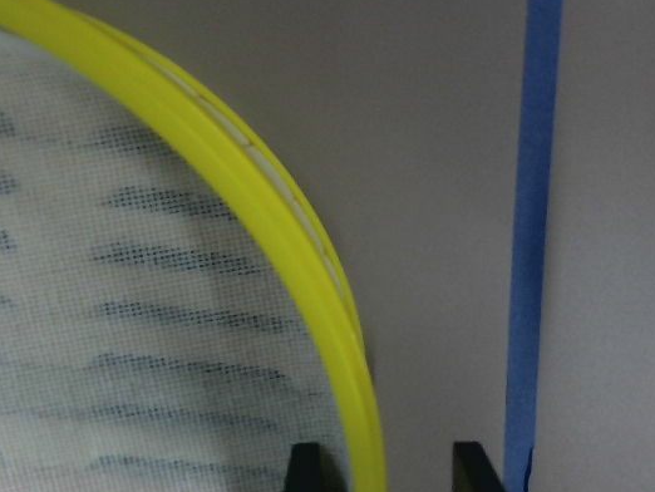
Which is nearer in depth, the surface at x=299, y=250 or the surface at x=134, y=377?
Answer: the surface at x=299, y=250
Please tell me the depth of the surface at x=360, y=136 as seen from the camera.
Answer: ~16.4 cm
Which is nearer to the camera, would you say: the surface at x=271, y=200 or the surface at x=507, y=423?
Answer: the surface at x=271, y=200
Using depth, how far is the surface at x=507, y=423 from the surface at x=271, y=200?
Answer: ~11.5 cm
